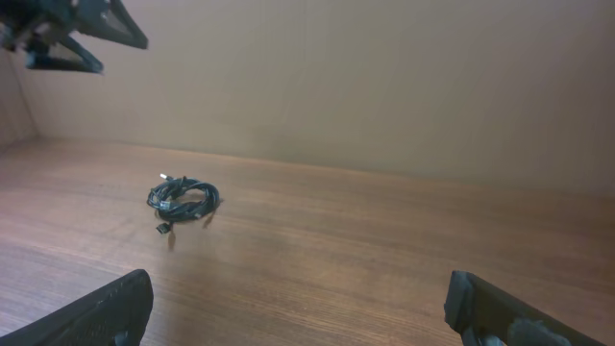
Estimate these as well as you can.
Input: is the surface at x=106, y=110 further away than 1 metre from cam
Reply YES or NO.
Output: NO
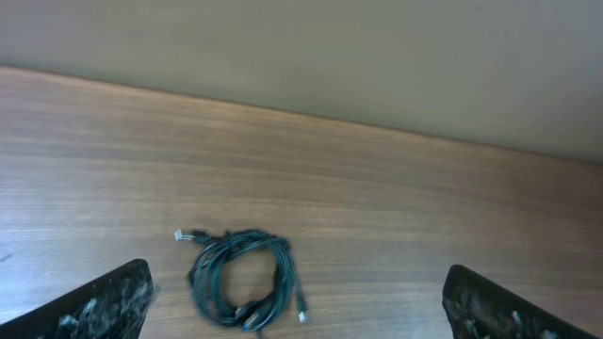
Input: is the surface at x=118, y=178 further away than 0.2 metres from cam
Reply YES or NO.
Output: YES
